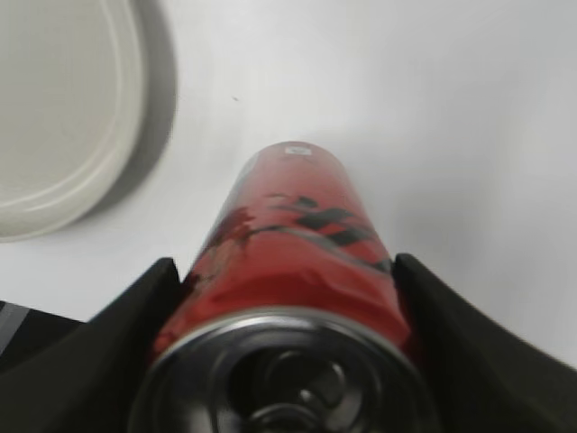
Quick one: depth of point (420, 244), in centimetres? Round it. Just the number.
27

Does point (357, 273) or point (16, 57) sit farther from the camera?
point (16, 57)

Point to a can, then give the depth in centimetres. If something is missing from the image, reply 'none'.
(288, 244), 9 centimeters

